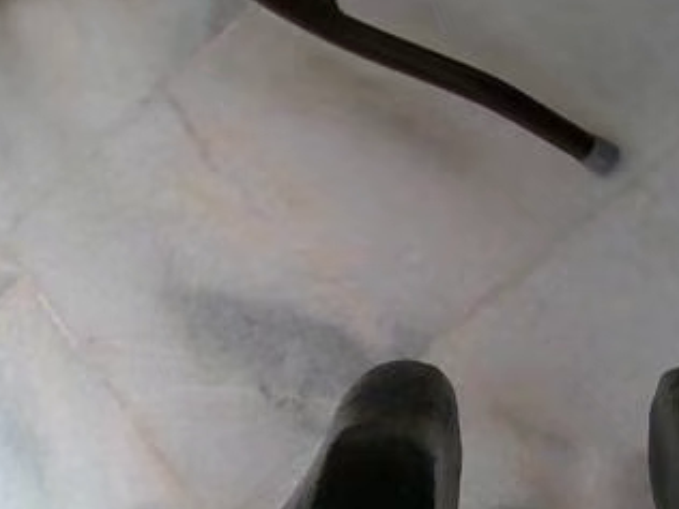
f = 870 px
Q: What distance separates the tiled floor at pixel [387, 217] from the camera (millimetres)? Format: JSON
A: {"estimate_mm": 695}
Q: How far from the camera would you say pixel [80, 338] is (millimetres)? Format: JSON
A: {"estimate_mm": 734}
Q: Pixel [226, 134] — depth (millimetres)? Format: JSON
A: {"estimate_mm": 744}
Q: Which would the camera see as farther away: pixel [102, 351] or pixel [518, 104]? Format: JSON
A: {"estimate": "pixel [102, 351]"}
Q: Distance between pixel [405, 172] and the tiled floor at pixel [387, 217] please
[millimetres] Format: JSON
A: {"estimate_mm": 39}
